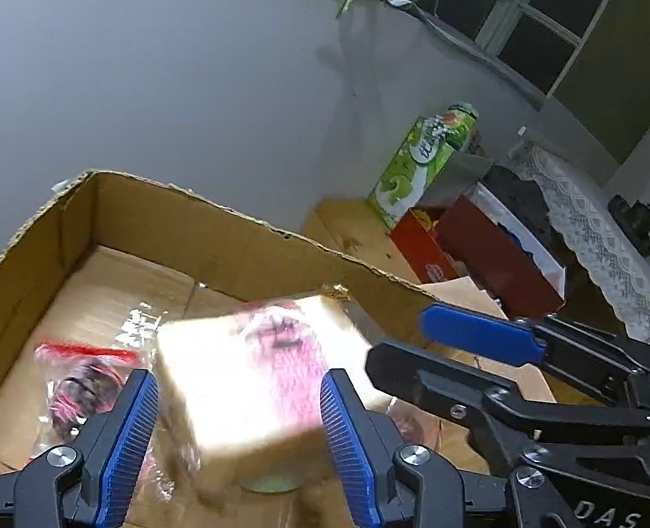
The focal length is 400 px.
pixel x=3, y=52 camera range (millimetres): 308
pixel x=218, y=213 depth value (millimetres): 221
pixel x=53, y=97 z distance from camera (millimetres): 391
depth reading for pixel x=557, y=95 (millimetres): 911
farther from camera (pixel x=520, y=61 vs pixel x=414, y=119): pixel x=520, y=61
depth to pixel x=525, y=230 (millimetres): 847
